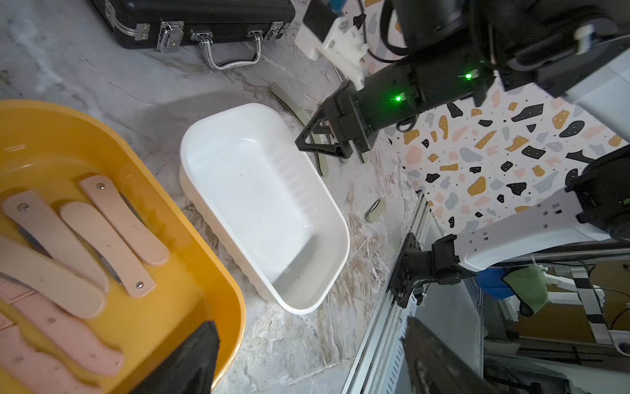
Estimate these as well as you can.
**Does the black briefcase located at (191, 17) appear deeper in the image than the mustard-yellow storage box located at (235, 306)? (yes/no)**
Yes

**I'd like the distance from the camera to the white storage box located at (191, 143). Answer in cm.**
Estimated at 23.4 cm.

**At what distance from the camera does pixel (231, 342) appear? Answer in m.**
Somewhere near 0.208 m.

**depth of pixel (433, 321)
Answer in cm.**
Approximately 60.3 cm.

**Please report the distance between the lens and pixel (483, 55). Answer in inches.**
Roughly 7.1 in from the viewpoint.

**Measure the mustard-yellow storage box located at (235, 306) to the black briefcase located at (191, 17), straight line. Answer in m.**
Straight line: 0.317 m.

